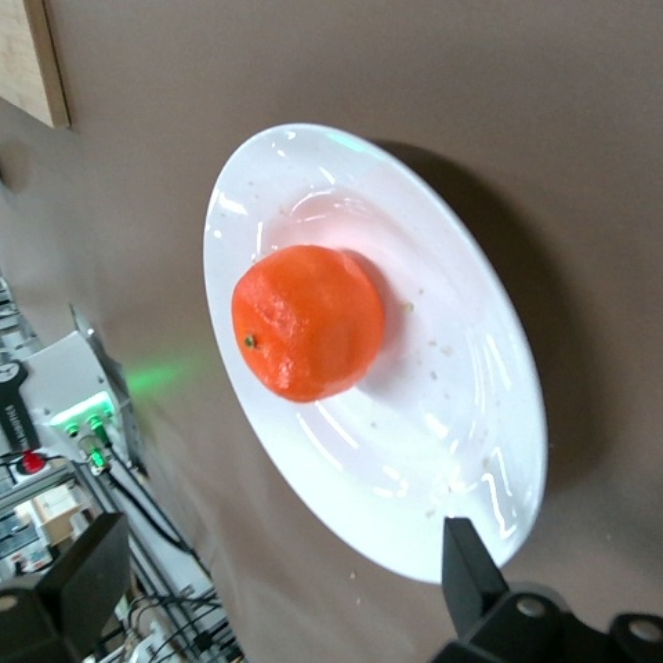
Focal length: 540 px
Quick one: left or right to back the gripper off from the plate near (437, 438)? left
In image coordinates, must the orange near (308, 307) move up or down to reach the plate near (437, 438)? down
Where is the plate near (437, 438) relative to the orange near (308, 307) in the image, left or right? right
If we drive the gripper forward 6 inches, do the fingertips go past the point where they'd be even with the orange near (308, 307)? yes
